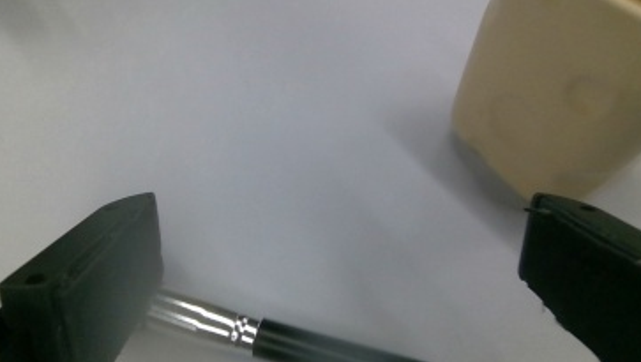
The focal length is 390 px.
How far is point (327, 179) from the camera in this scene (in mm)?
218

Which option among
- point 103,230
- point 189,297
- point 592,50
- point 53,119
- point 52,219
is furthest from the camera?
point 53,119

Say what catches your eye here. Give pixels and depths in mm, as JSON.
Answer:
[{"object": "handle", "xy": [320, 345], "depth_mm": 161}, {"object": "cup", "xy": [574, 83], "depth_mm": 140}]

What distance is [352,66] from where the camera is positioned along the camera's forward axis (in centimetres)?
26.3

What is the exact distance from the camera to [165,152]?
23.4 centimetres

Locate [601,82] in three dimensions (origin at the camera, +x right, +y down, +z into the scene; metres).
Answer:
(0.094, -0.033, 0.132)

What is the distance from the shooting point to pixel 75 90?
0.267 m

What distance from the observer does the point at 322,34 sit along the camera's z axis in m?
0.281

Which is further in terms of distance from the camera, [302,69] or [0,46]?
[0,46]

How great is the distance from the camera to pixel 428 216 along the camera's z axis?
203mm

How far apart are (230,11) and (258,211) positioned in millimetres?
181

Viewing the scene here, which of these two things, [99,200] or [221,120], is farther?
[221,120]

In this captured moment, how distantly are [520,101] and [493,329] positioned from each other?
10.0 cm

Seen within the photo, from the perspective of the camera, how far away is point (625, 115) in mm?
135

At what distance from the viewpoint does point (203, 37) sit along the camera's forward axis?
0.287 m

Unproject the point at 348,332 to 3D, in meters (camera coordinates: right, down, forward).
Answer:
(0.013, 0.069, 0.176)

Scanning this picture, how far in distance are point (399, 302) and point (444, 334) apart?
2.3 centimetres

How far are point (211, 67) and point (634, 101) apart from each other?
0.236 meters
